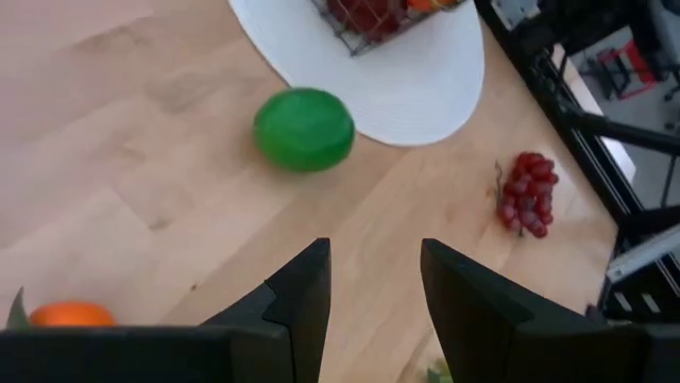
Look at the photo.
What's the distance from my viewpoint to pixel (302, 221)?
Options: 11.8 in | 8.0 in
11.8 in

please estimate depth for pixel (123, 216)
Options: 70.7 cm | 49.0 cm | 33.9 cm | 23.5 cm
23.5 cm

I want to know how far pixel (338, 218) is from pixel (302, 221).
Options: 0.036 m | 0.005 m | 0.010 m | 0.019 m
0.036 m

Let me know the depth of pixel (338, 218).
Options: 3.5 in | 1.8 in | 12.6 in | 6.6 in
12.6 in

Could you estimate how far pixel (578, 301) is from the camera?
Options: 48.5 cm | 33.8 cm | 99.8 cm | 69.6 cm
48.5 cm

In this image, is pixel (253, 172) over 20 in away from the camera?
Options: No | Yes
No

